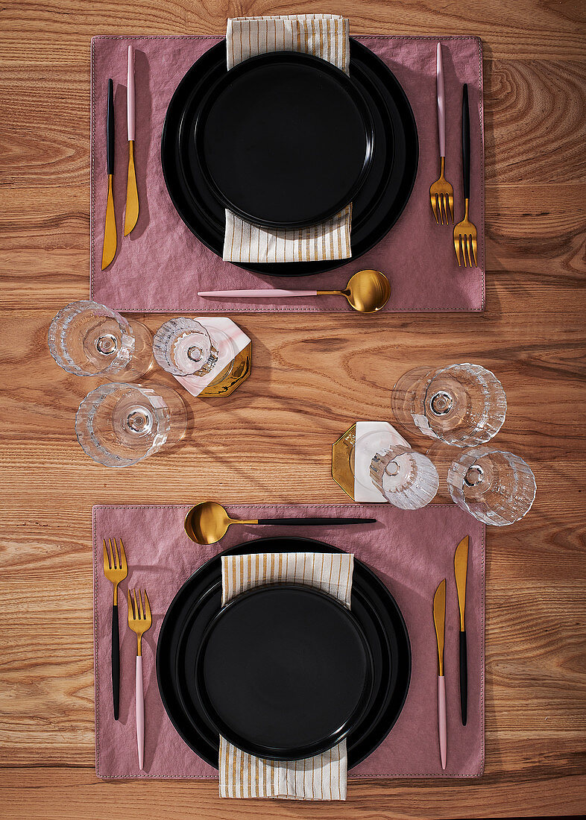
<question>What's the depth to the pink velvet placemat at [195, 268]? [millimeters]</question>
<answer>816 mm.</answer>
<question>What's the camera's distance to the gold spoon at [355, 292]? [millimeters]</question>
<answer>805 mm.</answer>
<question>depth of the black charger plate at [370, 195]
[millimeters]</question>
<answer>795 mm.</answer>
<question>The striped napkin at [335, 54] — depth? [millimeters]</question>
<answer>770 mm.</answer>
